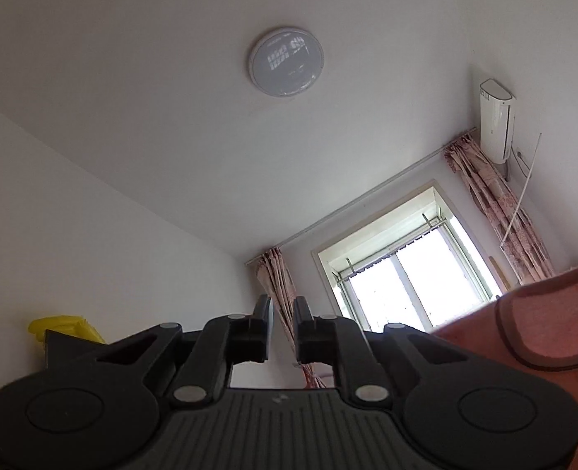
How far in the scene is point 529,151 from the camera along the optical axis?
195.8cm

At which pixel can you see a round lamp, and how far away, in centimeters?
[286, 62], 169.5 centimeters

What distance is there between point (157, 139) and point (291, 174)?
116.1 cm

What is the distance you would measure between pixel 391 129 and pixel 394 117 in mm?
142

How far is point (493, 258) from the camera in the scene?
2.349m

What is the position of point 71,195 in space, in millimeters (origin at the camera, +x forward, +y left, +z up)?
(1669, 1435, 259)

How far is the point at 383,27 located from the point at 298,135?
40.95 inches

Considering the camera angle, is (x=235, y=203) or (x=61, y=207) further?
(x=235, y=203)

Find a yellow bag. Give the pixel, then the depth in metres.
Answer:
(61, 327), 1.083 metres

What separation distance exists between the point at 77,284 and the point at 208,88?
4.579 feet

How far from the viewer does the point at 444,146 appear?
112.36 inches

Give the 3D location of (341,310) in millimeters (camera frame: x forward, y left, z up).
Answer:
(2926, -515, -735)

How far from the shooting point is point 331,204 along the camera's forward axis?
3.128 meters

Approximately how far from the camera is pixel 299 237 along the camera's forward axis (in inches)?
134.39

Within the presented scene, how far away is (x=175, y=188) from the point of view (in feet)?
7.564

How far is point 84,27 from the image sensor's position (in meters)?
1.077

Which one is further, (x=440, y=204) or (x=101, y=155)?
(x=440, y=204)

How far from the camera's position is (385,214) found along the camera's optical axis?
308.6 cm

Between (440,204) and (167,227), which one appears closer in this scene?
(167,227)

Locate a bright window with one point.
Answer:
(410, 279)

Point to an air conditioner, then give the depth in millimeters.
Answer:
[498,122], 2019 millimeters
